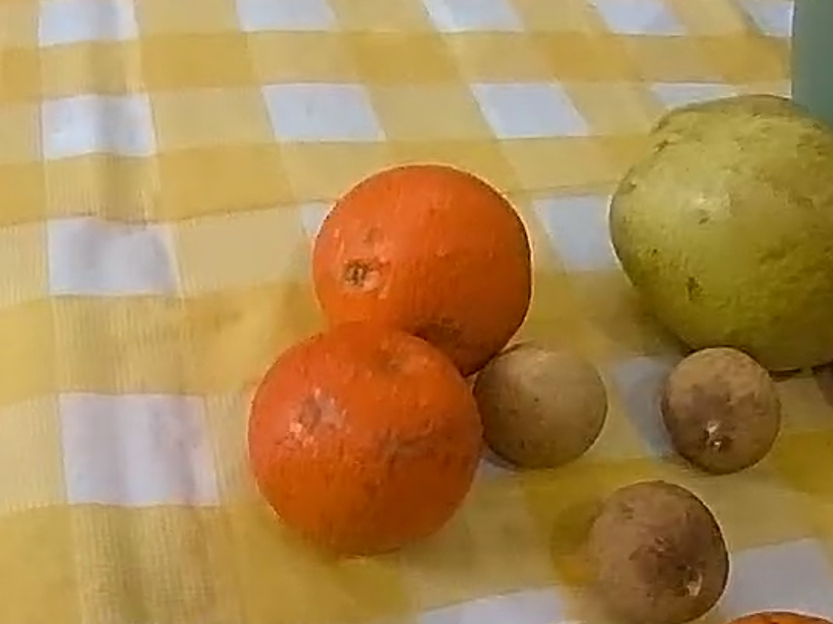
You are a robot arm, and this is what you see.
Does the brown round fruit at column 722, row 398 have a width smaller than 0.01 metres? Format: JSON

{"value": false}

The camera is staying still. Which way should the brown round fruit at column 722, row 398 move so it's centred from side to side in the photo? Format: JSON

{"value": "left"}

